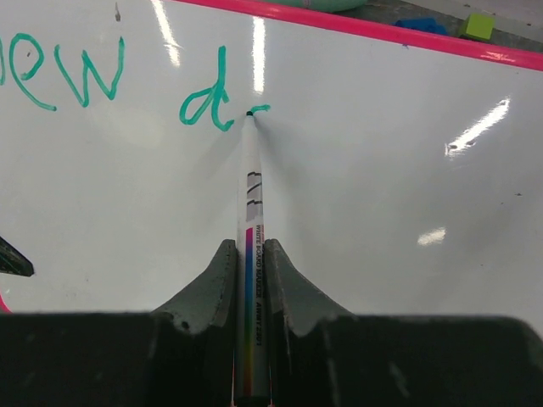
i need the depth for the surface at column 482, row 119
Report lengths in centimeters. Number only. 15.9
Which is further into the scene, the surface at column 216, row 307 or the surface at column 222, row 127? surface at column 222, row 127
Please report the distance between the lens and the surface at column 117, row 269. Report lengths in centimeters. Number only. 26.1
depth of the surface at column 310, row 335
Report lengths in centimeters. Number only. 4.2
Estimate the distance between the camera and the surface at column 523, row 311. Report lengths in centimeters. Number only. 20.3
I'd like the distance from the camera to the surface at column 347, row 234. Report lengths in centimeters. Number only. 20.2
